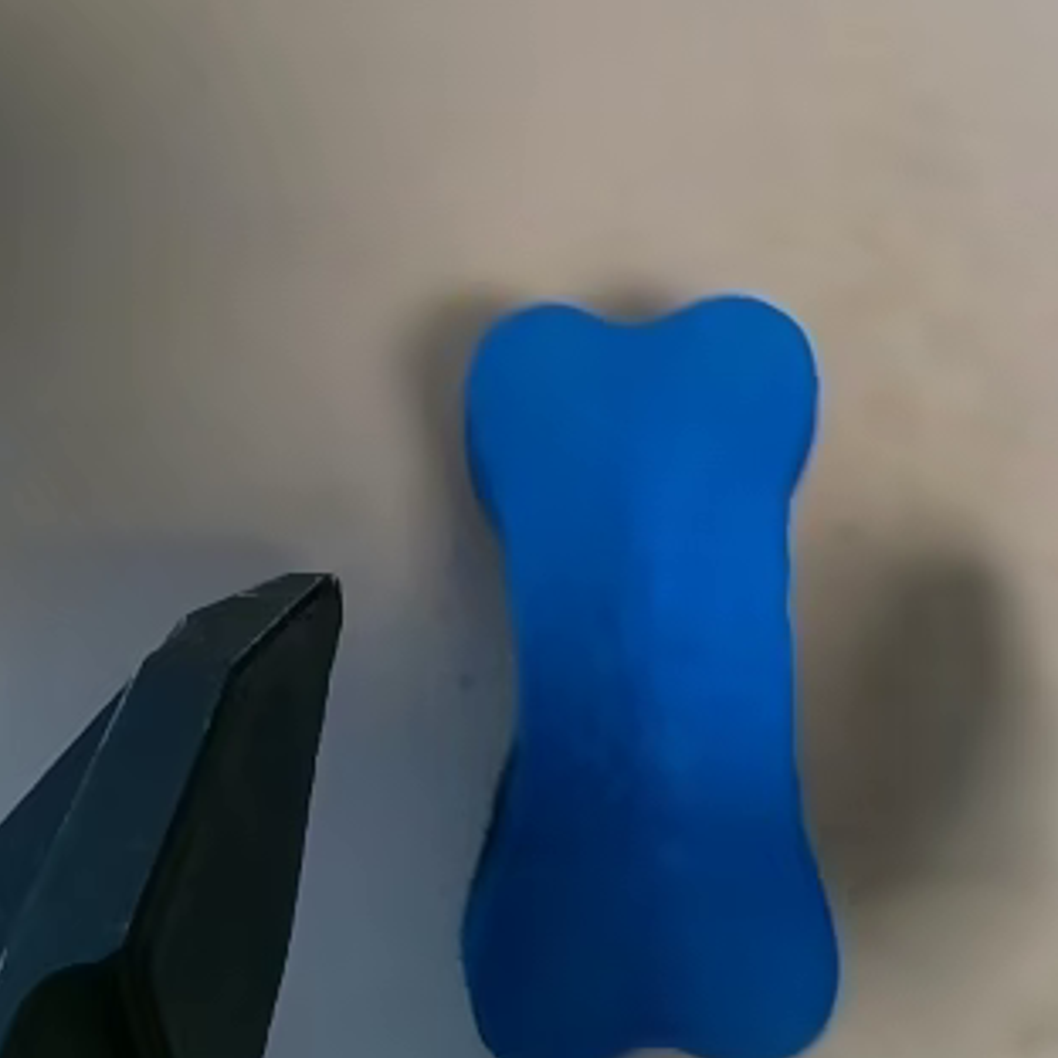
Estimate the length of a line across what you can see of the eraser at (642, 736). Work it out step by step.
Physical size ≈ 6.4 cm
Edge pixels: (628, 320), (653, 1048)
Size in the image = √((653 - 628)² + (1048 - 320)²) = 728 px
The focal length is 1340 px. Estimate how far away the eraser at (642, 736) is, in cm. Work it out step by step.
Depth = focal length × physical size / size in the image = 1340 × 6.4 / 728 = 11.8 cm
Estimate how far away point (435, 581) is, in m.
0.133
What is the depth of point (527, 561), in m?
0.119
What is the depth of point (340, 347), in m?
0.137
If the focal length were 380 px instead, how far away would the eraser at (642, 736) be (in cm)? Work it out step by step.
Depth = focal length × physical size / size in the image = 380 × 6.4 / 728 = 3.3 cm
